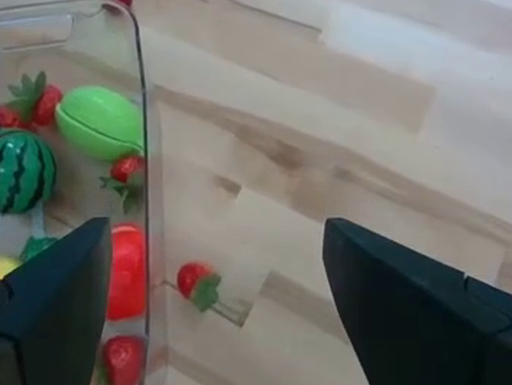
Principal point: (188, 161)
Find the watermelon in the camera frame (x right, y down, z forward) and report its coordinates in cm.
(-11.7, 0.9, 31.6)

